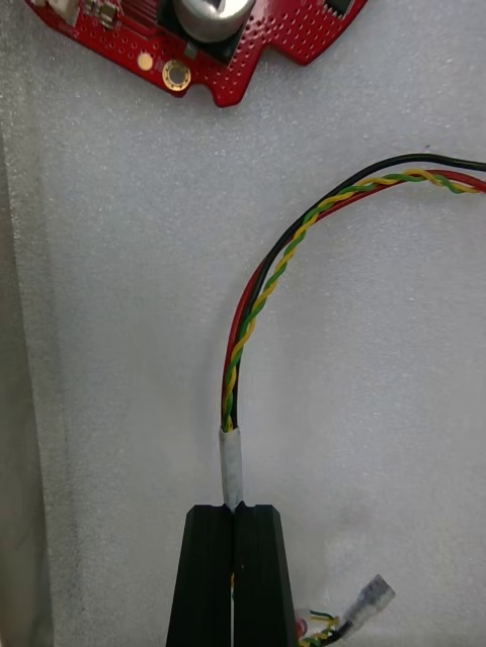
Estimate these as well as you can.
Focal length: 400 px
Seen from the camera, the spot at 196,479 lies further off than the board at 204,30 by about 0.052 meters.
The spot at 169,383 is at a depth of 0.115 meters.
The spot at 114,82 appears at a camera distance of 0.090 meters.
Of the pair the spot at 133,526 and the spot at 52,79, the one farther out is the spot at 133,526.
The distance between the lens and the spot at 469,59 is 0.092 meters.
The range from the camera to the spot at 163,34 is 0.082 meters.
